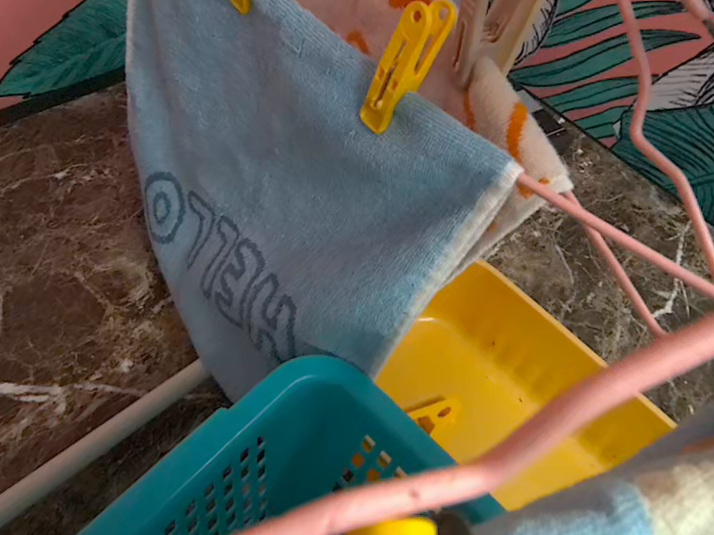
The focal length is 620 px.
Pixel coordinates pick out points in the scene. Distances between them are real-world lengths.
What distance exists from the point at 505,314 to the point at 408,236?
0.699 feet

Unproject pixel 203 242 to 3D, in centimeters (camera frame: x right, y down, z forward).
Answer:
(-9.4, -1.6, 38.5)

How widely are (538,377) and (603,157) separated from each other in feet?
1.121

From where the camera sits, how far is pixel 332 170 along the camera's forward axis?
28.2 centimetres

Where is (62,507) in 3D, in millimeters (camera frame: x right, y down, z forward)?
(-156, 118, 351)

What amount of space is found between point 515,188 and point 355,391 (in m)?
0.131

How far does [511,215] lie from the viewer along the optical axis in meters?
0.248

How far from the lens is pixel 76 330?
40.8 cm

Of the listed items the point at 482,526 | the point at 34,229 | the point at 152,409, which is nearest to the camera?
the point at 482,526

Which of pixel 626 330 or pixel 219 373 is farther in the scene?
pixel 626 330

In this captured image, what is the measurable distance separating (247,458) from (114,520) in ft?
0.218

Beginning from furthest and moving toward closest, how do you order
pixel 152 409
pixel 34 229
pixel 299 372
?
1. pixel 34 229
2. pixel 152 409
3. pixel 299 372

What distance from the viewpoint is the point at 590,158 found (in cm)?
68.4

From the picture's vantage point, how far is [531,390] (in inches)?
18.29

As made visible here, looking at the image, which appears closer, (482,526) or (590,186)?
(482,526)

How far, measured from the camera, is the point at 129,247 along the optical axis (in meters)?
0.454

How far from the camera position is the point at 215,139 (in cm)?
34.9

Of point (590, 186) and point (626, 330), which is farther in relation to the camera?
point (590, 186)

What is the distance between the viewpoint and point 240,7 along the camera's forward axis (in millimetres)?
293

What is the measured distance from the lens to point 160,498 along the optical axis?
266 mm

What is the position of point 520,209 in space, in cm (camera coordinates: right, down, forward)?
(6.6, -2.3, 24.6)

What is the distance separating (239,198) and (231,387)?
0.349 ft

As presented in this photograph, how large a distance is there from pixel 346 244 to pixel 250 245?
78mm
